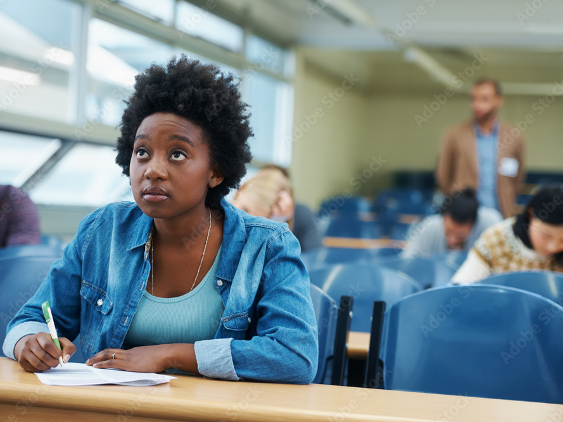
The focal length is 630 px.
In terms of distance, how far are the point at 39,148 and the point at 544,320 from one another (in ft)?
14.5

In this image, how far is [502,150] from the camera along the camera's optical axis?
4812mm

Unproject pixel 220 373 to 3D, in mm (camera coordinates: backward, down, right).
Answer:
(-1219, 313, -118)

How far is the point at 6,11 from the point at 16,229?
223 cm

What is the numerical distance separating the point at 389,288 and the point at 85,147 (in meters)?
3.88

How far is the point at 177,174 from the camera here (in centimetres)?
131

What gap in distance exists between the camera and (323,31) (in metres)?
9.41

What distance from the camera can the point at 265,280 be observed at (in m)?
1.35

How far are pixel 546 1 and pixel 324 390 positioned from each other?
862 centimetres

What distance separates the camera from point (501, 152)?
4.81 m

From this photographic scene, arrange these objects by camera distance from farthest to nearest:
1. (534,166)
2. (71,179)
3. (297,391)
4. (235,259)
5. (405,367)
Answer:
(534,166), (71,179), (405,367), (235,259), (297,391)

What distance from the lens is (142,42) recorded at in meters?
6.19

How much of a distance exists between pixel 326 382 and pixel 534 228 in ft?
4.55

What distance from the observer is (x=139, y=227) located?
145 cm

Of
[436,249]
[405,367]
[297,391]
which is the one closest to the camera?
[297,391]

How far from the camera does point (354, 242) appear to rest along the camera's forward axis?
6227 millimetres

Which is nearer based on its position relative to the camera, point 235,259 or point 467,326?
point 235,259

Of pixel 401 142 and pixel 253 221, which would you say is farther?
pixel 401 142

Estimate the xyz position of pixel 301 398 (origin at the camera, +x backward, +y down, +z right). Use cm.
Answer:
(-110, 32, 4)

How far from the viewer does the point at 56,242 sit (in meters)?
3.63

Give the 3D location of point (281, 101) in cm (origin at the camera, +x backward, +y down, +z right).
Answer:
(-961, -166, 0)

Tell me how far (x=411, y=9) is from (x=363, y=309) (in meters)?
7.37
